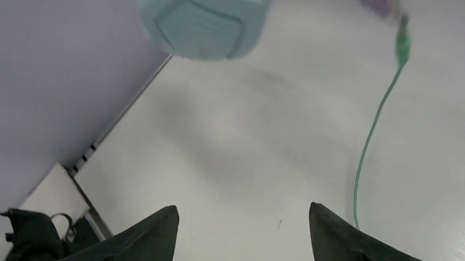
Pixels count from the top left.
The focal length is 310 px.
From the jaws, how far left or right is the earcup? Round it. Left 0.03 metres.
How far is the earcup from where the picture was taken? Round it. 0.21 metres.
